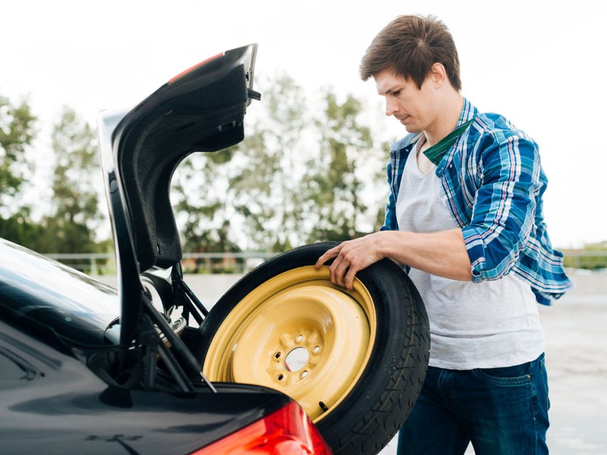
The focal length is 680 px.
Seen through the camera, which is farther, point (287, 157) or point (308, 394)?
point (287, 157)

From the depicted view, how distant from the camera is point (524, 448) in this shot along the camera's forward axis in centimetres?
194

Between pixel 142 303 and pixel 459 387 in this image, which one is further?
pixel 459 387

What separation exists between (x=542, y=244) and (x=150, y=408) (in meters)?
1.25

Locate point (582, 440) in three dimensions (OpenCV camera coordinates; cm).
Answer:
(198, 151, 484)

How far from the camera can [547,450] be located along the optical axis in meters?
2.02

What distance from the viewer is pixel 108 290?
85.9 inches

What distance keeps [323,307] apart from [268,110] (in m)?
31.1

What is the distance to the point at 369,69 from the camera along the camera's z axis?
80.7 inches

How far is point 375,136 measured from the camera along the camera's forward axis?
1336 inches

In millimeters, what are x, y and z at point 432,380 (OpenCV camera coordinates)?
(402, 474, 2123)

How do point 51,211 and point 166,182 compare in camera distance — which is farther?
point 51,211

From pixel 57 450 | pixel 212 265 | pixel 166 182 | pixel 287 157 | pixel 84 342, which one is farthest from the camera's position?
pixel 287 157

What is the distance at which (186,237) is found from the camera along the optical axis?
110ft

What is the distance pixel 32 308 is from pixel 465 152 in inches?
47.6

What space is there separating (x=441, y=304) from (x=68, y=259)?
2285 centimetres

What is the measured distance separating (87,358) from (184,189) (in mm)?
33098

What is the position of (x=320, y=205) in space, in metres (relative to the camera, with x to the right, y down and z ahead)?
(0.79, -1.01, 32.00)

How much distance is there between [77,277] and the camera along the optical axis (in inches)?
80.3

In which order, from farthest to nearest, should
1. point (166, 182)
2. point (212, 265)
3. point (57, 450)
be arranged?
1. point (212, 265)
2. point (166, 182)
3. point (57, 450)

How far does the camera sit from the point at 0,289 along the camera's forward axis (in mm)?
1463

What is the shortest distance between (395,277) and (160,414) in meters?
0.78

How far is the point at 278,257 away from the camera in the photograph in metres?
2.07
